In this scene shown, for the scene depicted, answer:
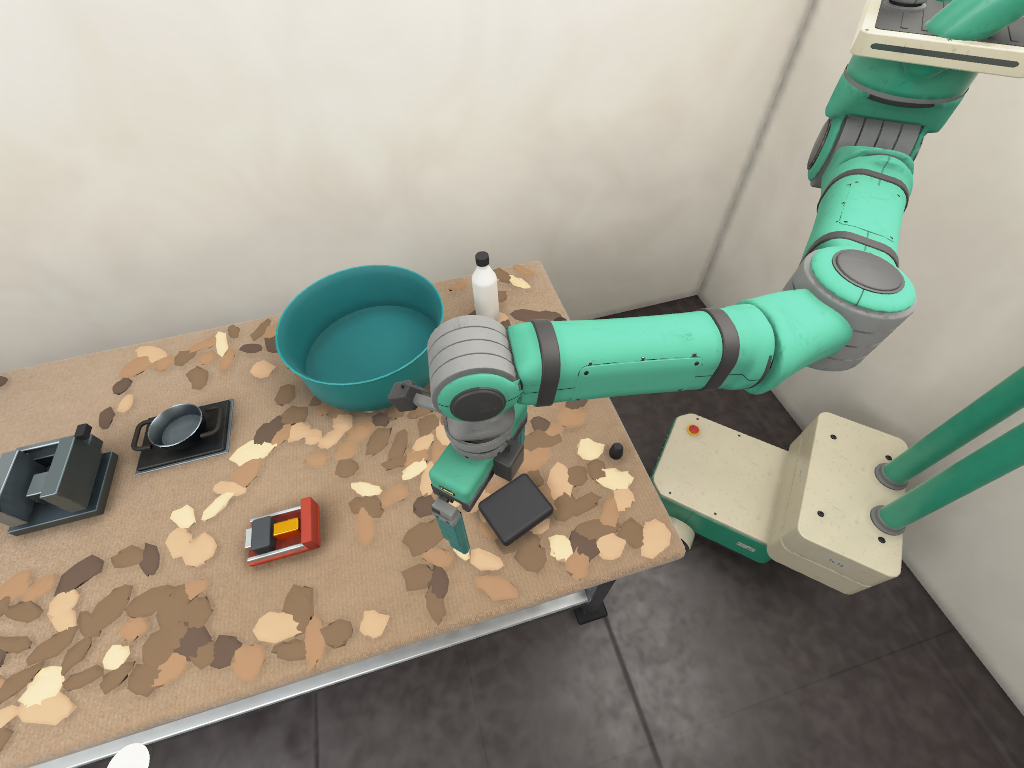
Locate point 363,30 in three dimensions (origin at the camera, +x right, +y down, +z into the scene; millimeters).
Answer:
(-368, -876, 1131)

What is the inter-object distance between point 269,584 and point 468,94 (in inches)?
52.17

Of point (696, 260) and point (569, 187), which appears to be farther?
point (696, 260)

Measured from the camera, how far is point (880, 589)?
1478 millimetres

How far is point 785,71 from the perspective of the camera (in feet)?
4.98

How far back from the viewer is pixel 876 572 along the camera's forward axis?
112.7 centimetres

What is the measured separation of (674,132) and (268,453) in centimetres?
160.6

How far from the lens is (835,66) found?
1.35 metres

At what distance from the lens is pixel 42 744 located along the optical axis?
2.314 feet

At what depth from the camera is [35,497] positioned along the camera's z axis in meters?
0.90

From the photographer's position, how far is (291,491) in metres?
0.94

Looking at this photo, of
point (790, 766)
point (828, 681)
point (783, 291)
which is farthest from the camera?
point (828, 681)

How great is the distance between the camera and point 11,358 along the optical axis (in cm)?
154.9

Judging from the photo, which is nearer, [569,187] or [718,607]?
[718,607]

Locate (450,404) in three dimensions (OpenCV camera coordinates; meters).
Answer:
(-0.049, 0.016, 0.362)

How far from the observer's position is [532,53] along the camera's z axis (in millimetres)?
1272

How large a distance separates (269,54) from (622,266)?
1432mm

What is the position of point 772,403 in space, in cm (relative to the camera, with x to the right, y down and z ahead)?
(109.1, 8.2, 191.3)

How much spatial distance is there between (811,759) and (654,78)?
6.579 feet

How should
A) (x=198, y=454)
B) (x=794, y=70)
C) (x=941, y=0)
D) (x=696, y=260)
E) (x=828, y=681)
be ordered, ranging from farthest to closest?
(x=696, y=260) → (x=794, y=70) → (x=828, y=681) → (x=198, y=454) → (x=941, y=0)

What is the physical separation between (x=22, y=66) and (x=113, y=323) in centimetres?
78.2

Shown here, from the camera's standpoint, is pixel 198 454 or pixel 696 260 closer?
pixel 198 454

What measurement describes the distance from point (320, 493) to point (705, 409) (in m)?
1.55
